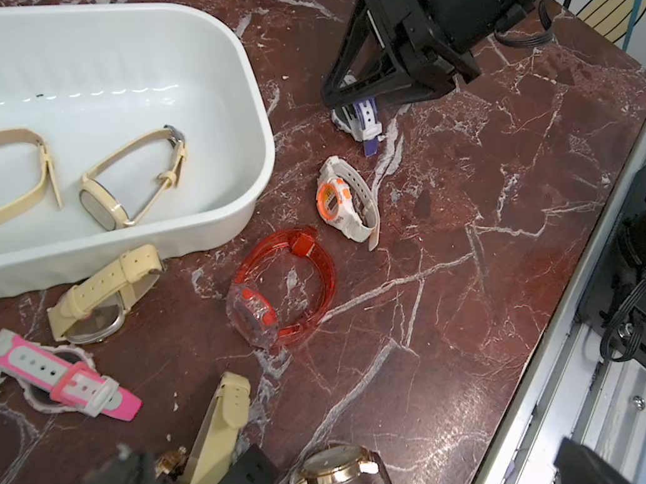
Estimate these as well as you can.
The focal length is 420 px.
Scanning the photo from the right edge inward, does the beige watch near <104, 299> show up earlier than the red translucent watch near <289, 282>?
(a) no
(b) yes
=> a
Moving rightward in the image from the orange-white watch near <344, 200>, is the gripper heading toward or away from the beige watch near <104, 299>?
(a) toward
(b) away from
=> b
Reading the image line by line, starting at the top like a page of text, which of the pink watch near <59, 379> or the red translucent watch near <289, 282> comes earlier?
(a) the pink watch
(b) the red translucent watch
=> b
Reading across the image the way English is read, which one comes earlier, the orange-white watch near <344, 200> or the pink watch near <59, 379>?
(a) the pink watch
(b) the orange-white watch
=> a
